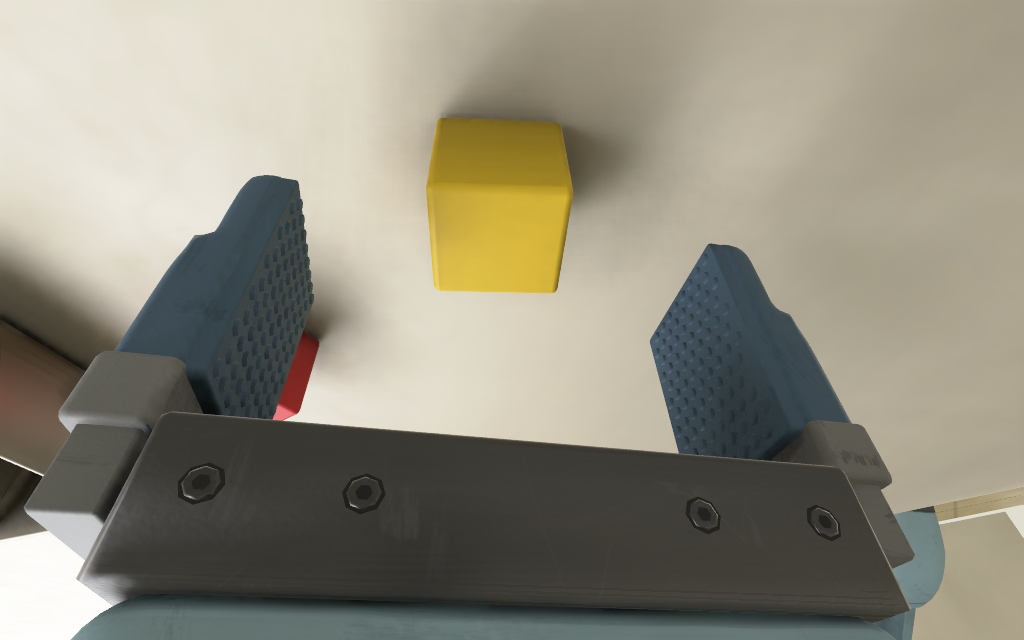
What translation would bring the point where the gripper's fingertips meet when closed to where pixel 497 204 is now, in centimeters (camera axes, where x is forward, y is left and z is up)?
(-0.9, 0.1, 1.5)

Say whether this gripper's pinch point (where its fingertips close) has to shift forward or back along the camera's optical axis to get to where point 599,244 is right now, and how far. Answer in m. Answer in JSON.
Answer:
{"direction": "forward", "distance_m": 0.046}

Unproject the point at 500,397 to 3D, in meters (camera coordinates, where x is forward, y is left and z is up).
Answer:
(0.245, 0.005, -0.037)

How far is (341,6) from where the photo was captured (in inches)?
4.77

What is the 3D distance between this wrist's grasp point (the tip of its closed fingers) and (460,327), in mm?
80

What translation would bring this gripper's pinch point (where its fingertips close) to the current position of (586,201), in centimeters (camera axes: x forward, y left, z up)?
(3.3, -2.6, 2.6)

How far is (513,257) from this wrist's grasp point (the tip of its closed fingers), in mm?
6

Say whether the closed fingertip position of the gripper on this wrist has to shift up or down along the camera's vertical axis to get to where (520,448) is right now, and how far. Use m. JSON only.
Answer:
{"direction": "down", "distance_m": 0.029}

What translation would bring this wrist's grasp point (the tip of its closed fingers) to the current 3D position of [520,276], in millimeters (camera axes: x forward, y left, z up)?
(8, -5, 0)

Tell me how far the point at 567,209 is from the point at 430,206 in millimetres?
33

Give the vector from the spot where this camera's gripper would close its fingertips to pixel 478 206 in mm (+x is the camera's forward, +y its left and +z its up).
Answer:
(-9, 5, 15)

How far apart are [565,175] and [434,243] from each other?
3.7 centimetres

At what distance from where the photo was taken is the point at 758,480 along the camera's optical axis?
7.2 centimetres

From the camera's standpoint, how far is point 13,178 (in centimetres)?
15.3

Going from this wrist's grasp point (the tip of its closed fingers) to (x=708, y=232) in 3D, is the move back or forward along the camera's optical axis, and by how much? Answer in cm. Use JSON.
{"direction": "forward", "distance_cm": 4.3}

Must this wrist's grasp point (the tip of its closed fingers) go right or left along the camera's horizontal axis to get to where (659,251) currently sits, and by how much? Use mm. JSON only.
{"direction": "right", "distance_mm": 54}

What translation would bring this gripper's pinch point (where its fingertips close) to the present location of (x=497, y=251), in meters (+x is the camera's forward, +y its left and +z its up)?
(0.002, 0.001, 0.006)

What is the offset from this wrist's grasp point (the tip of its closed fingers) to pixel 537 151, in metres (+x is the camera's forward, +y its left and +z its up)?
(0.000, -0.009, 0.031)

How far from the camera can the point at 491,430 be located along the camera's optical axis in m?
0.27

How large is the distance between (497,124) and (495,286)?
0.144ft
